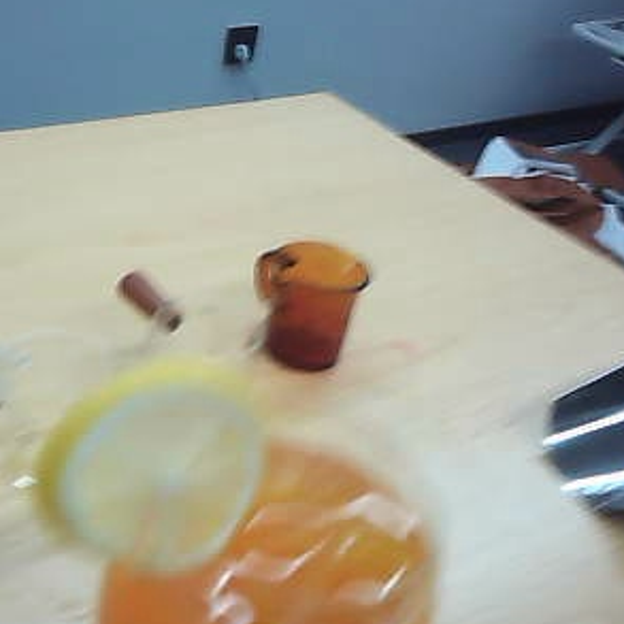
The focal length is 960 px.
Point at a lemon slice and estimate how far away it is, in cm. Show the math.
Pixel: (152, 467)
Endpoints: (107, 554), (202, 363)
Apparent size = sqrt((202 - 107)**2 + (554 - 363)**2) = 213 px
Real size ~ 4.4 cm
Distance from the camera = focal length * real size / apparent size = 960 * 4.4 / 213 = 19.8 cm
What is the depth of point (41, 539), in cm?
45.3
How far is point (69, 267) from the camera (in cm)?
65.0
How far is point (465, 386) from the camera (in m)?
0.602
